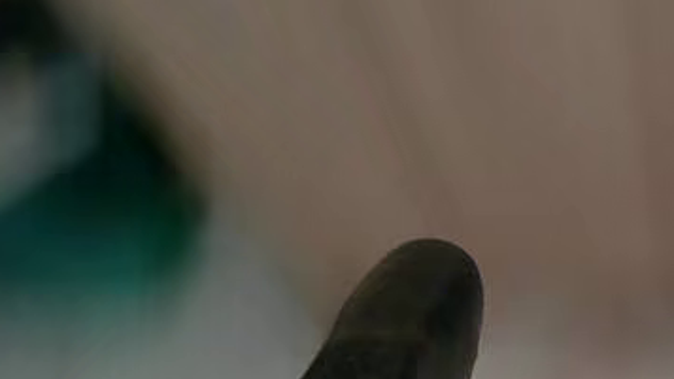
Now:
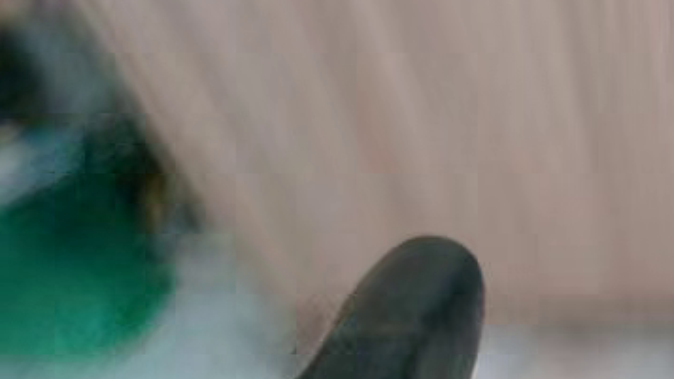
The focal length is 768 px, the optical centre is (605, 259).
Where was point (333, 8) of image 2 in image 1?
[355, 17]
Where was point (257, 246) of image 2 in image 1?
[289, 230]
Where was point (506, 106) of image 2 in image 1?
[548, 118]
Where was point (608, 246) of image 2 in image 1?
[654, 247]
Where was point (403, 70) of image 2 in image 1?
[434, 80]
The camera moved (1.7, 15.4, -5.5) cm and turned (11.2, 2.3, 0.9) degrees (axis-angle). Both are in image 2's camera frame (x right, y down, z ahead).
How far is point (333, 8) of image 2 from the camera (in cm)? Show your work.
Same point in image 1: (355, 17)
Lens distortion: small
With the camera's turn undone = (355, 17) rotated by (-11.2, -2.3, -0.9) degrees = (329, 176)
Disparity in y = 176 - 8 = 168 px
Pixels from centre = 176 - 259 = -83 px
Depth = (focal length * move down - pixels from centre * move ahead) / disparity = (768 * 15.4 - (-83) * (-5.5)) / 168 = (11827.2 - 456.5) / 168 = 11370.7 / 168 = 67.7 cm
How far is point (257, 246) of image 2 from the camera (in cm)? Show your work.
Same point in image 1: (289, 230)
Lens distortion: small
With the camera's turn undone = (289, 230) rotated by (-11.2, -2.3, -0.9) degrees = (249, 387)
Disparity in y = 387 - 246 = 141 px
Pixels from centre = 387 - 259 = 128 px
Depth = (focal length * move down - pixels from centre * move ahead) / disparity = (768 * 15.4 - 128 * (-5.5)) / 141 = (11827.2 - (-704)) / 141 = 12531.2 / 141 = 88.9 cm
